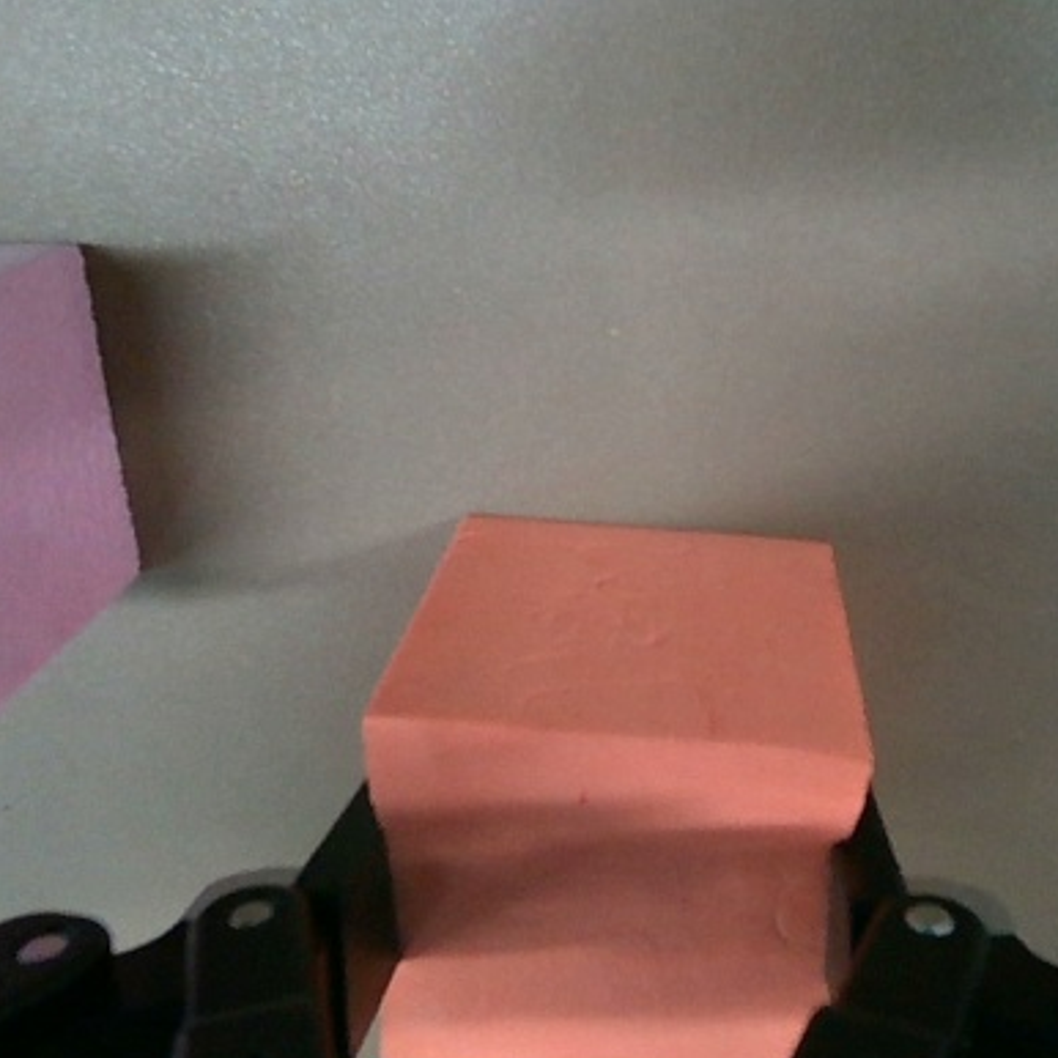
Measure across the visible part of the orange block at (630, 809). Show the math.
Actual size: about 6.0 cm
Endpoints: (371, 790), (852, 827)
Apparent size = sqrt((852 - 371)^2 + (827 - 790)^2) = 482 px
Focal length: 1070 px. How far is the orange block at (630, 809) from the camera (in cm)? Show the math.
Depth = focal length * actual size / apparent size = 1070 * 6.0 / 482 = 13.3 cm
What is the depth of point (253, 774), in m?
0.202
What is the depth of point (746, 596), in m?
0.161
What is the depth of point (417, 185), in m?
0.162
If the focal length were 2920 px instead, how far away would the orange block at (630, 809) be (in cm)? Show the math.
Depth = focal length * actual size / apparent size = 2920 * 6.0 / 482 = 36.3 cm
